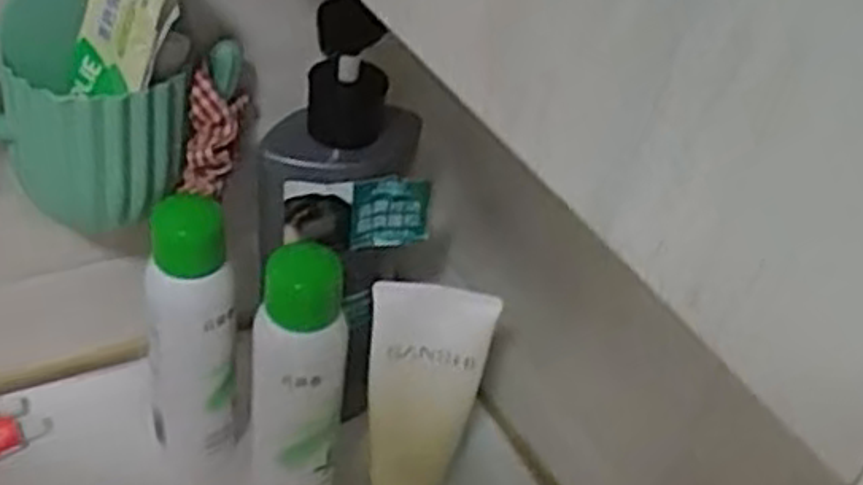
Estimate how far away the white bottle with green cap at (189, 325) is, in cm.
54.3
